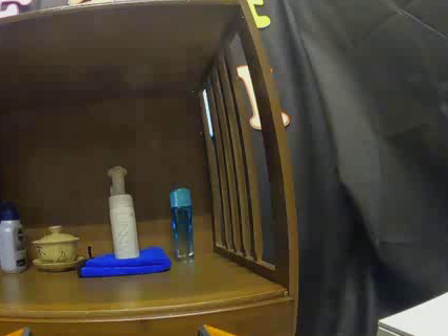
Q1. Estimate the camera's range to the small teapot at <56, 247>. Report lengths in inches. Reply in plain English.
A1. Close to 18.9 inches.

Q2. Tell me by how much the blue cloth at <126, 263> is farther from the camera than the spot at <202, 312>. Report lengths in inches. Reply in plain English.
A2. The blue cloth at <126, 263> is 6.9 inches farther back.

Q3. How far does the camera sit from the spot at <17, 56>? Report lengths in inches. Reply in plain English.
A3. 15.9 inches.

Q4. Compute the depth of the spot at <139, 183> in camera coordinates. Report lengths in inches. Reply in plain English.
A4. Depth: 25.9 inches.

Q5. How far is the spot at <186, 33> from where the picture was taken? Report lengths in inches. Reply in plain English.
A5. Close to 17.9 inches.

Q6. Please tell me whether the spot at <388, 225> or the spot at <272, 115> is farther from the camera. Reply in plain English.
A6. The farther one is the spot at <388, 225>.

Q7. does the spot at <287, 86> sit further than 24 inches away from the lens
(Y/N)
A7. Y.

